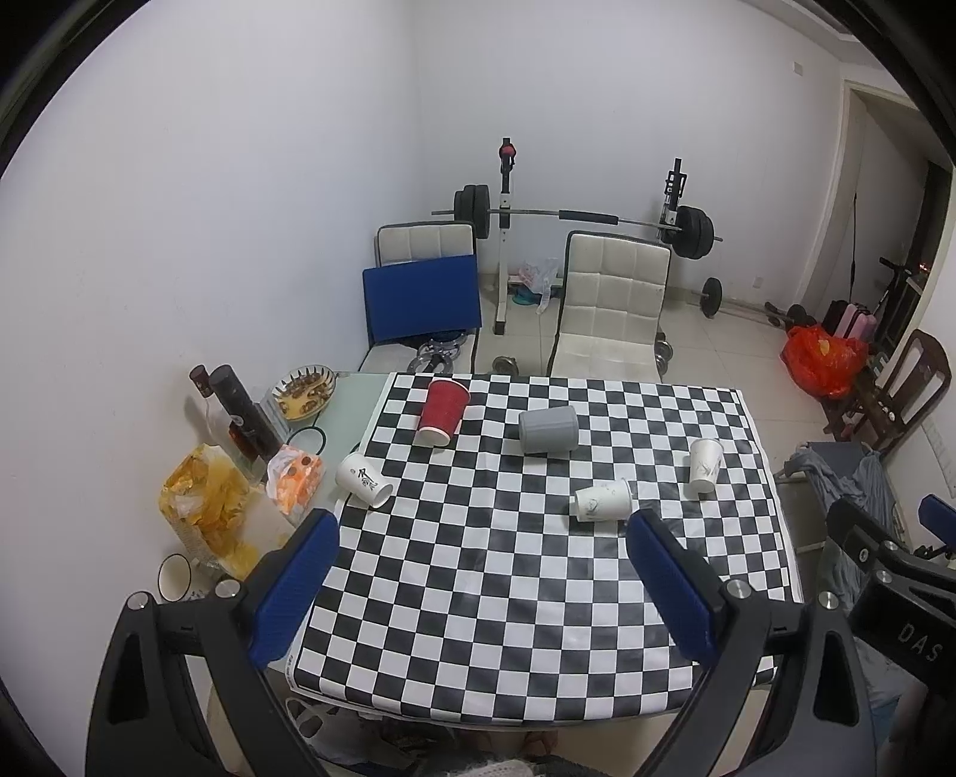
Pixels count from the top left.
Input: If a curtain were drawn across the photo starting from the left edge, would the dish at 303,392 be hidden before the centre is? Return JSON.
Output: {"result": "yes"}
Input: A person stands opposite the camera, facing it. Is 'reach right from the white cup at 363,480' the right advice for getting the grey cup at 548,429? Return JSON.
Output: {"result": "no"}
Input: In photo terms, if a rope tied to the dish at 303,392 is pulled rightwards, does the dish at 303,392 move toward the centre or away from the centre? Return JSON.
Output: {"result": "toward the centre"}
